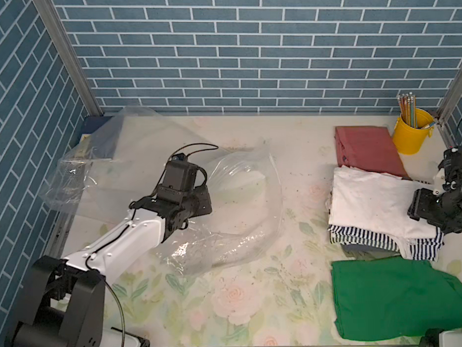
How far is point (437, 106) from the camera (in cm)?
125.4
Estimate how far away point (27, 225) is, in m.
0.888
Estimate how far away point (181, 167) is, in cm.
69.7
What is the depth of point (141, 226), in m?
0.582
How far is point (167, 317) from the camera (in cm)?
82.7
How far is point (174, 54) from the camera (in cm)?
108.6
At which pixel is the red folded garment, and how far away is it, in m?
(373, 148), 1.131 m
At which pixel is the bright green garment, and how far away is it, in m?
(379, 297), 0.849 m
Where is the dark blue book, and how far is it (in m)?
(100, 135), 1.153 m
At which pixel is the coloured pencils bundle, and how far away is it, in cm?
(407, 101), 104.3 cm
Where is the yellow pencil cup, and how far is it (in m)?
(408, 141), 1.127 m
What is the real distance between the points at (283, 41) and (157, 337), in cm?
82.1
